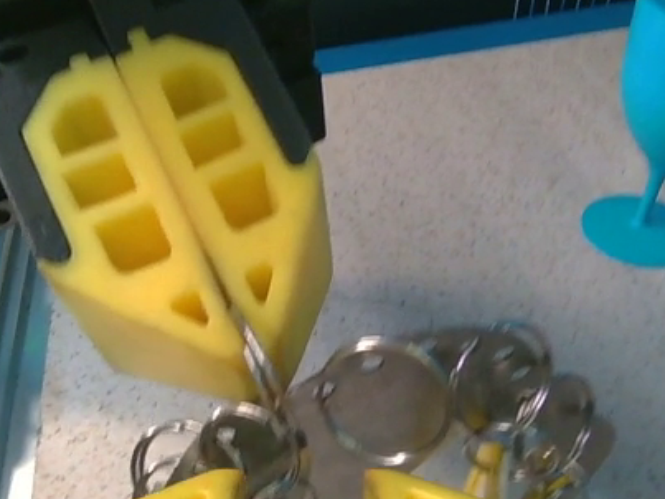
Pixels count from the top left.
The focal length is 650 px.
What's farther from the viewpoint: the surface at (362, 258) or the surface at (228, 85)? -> The surface at (362, 258) is deeper.
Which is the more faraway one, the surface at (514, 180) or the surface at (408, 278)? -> The surface at (514, 180).
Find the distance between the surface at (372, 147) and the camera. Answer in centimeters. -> It's about 54.8cm away.
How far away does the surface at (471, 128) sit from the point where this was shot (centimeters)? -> 56.5cm.
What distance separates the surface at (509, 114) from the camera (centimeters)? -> It's 57.8cm away.
